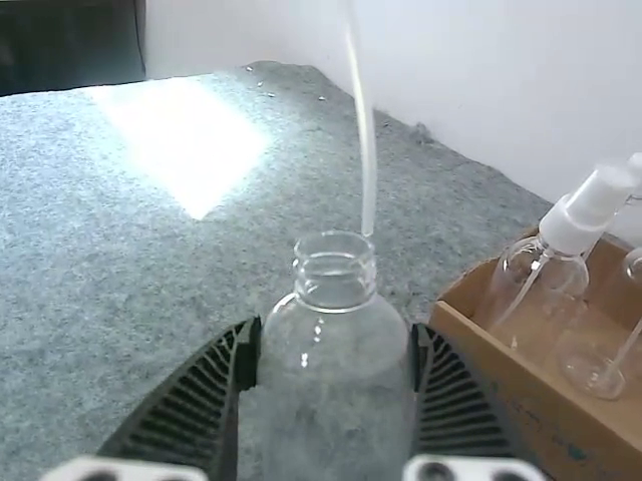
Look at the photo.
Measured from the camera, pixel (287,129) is 513 millimetres away.
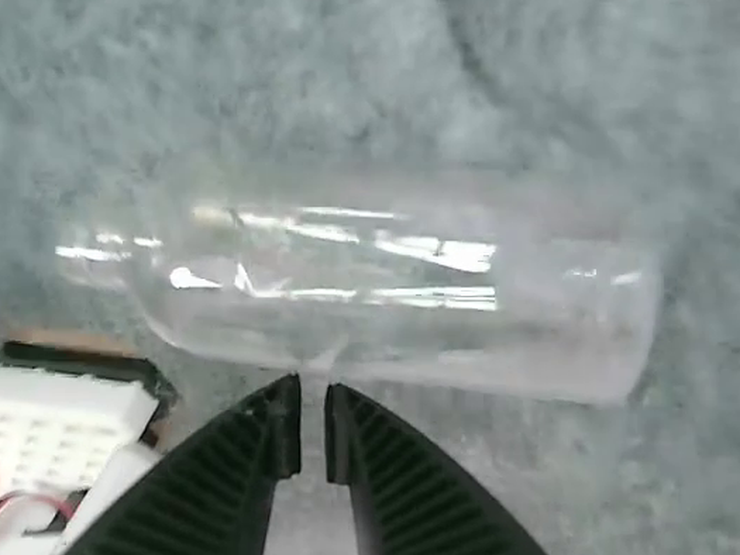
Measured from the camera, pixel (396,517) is 96 millimetres away.
